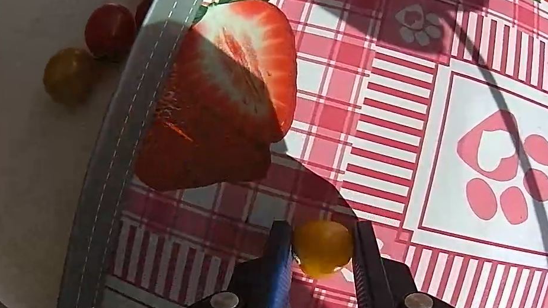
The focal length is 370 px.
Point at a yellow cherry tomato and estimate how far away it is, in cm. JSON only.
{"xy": [320, 242], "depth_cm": 11.3}
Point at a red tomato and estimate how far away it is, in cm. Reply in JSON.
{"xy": [110, 28], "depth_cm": 12.0}
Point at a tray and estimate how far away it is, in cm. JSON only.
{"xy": [15, 194], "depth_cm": 12.6}
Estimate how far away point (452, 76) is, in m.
0.140
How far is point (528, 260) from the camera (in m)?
0.129
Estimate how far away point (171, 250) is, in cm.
12.9
